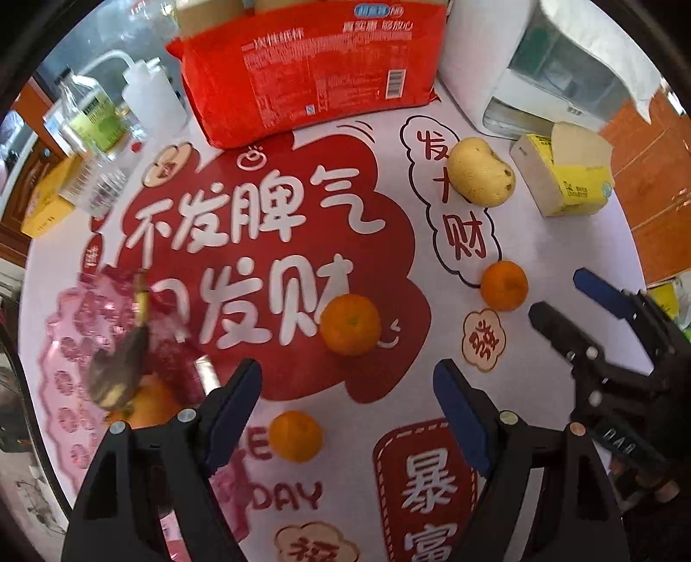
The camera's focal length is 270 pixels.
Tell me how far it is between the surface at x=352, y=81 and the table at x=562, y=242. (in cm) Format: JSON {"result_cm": 30.2}
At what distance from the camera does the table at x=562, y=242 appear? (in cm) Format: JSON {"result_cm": 23.8}
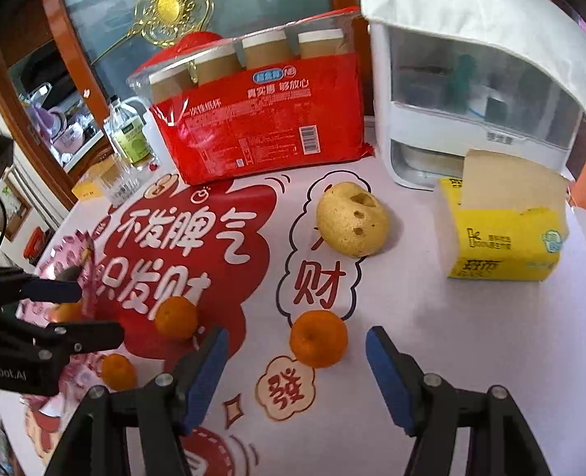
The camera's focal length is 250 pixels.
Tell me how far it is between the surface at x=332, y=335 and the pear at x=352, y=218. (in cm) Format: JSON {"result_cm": 9.3}
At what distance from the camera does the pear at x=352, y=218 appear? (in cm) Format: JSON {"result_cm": 20.0}
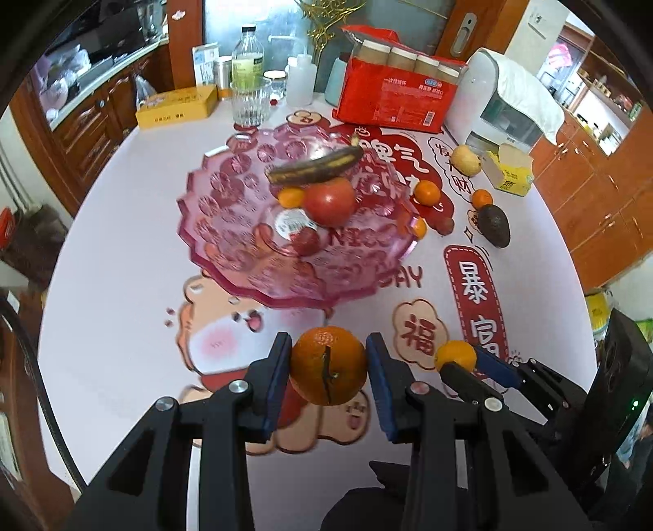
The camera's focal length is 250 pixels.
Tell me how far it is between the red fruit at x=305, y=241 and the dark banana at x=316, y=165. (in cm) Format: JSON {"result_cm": 9.0}
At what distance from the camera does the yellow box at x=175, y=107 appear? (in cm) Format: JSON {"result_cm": 37.1}
